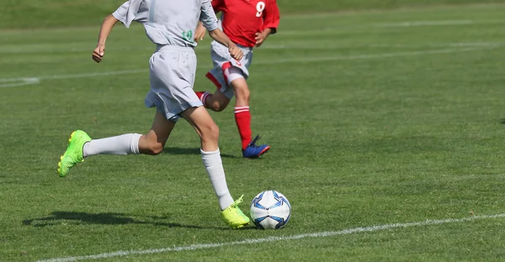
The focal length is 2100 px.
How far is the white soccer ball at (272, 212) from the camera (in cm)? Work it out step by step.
Edge pixels: (249, 209), (291, 209)
Actual size ~ 30.2 cm
Size in pixels = 291 - 249 = 42 px
Distance = focal length * actual size / size in pixels = 2100 * 30.2 / 42 = 1510.0 cm
